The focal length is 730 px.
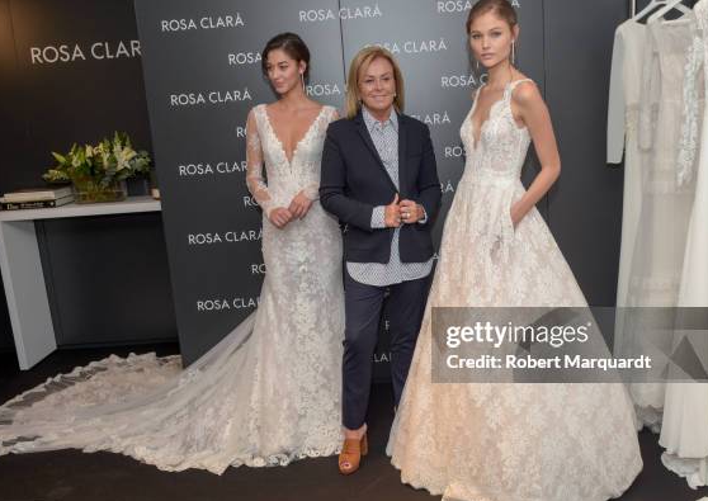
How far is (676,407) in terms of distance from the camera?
295cm

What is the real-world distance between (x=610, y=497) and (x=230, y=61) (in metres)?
2.71

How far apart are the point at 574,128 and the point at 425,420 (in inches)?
69.4

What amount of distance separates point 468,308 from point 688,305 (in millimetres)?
875

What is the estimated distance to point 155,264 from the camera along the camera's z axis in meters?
5.05

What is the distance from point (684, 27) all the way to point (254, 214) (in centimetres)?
225

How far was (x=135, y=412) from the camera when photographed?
3835 mm

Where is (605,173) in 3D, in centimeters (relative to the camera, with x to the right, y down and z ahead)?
(133, -41, 384)

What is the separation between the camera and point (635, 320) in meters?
3.35

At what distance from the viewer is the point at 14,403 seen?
13.9 feet

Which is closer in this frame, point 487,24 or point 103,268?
point 487,24

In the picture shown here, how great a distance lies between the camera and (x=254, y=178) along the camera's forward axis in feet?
11.4

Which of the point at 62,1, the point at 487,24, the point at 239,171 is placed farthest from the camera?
the point at 62,1

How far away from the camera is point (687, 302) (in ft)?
9.47

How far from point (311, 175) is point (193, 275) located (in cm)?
109

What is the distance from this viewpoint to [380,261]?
3.07 metres

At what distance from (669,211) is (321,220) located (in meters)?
1.53

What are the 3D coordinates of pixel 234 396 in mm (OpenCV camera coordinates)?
(-594, 724, 3622)

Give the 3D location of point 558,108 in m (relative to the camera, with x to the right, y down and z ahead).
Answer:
(1.06, -0.73, 3.75)

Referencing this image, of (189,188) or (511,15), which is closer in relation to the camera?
(511,15)

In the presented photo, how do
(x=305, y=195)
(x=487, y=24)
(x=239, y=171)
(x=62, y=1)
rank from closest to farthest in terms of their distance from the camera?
1. (x=487, y=24)
2. (x=305, y=195)
3. (x=239, y=171)
4. (x=62, y=1)

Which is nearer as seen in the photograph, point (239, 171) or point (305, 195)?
point (305, 195)

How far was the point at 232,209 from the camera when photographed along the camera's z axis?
3.95m
